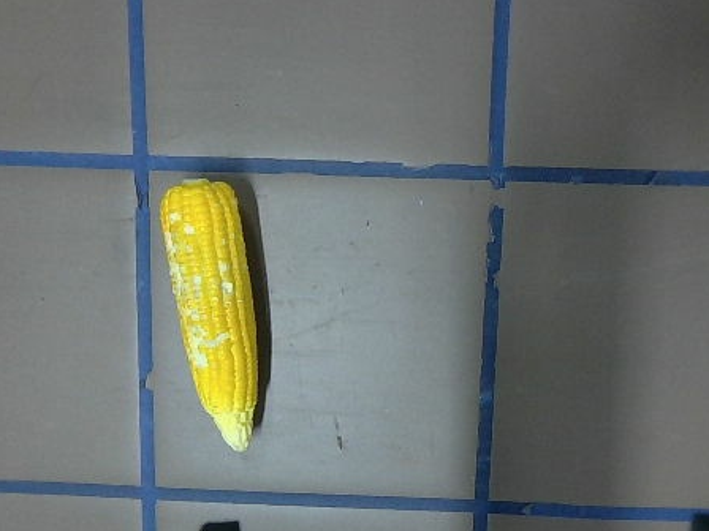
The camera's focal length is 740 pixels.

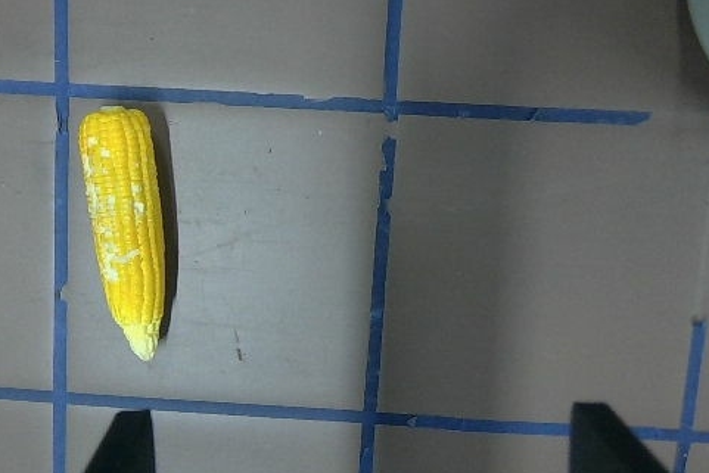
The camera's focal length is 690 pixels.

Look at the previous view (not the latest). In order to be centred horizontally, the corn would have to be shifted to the right.
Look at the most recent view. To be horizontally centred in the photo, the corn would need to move right.
